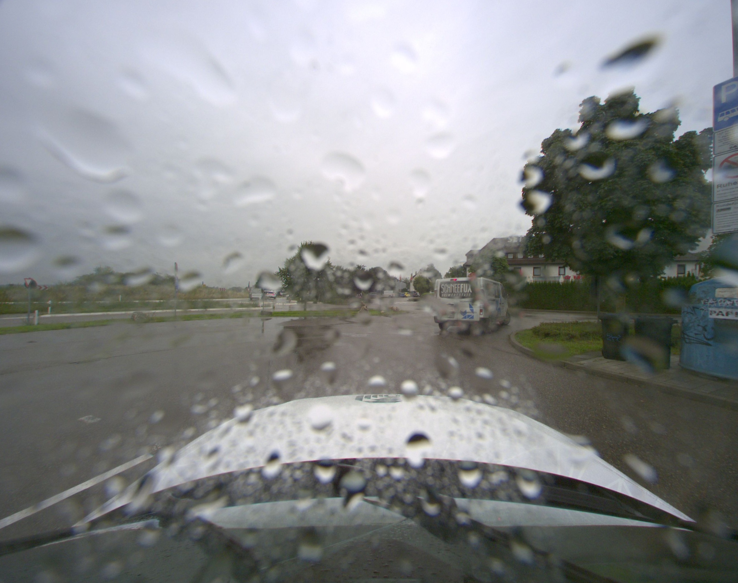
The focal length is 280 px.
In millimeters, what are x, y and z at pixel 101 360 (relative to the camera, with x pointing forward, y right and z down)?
(6197, -6114, 1572)

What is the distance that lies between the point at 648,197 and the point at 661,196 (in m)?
0.92

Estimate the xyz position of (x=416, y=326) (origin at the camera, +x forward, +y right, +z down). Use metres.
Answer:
(11.96, 1.82, 1.57)

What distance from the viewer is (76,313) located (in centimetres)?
2413

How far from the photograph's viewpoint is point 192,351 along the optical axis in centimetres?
684

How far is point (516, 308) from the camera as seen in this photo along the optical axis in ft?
100

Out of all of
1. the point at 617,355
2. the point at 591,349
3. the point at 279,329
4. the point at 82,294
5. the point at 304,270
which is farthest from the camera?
the point at 82,294

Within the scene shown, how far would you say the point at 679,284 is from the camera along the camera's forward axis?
24758 millimetres

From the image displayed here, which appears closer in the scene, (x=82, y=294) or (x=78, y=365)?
(x=78, y=365)

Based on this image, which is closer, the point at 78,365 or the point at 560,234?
the point at 78,365

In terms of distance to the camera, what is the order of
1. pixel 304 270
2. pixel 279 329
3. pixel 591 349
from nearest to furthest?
pixel 591 349 → pixel 279 329 → pixel 304 270

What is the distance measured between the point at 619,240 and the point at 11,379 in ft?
43.7

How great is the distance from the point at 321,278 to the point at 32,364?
1644 centimetres

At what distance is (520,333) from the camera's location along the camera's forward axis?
911 centimetres

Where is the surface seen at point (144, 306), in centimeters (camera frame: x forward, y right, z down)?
(3005, -2501, 180)

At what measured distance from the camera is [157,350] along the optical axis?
7159 millimetres

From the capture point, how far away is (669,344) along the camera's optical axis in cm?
478

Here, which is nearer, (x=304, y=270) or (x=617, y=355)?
(x=617, y=355)

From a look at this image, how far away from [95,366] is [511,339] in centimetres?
996

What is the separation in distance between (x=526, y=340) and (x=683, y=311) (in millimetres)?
3372

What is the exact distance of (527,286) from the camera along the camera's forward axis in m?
30.0

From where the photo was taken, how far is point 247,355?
6.45 meters

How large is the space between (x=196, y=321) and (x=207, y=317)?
4.25ft
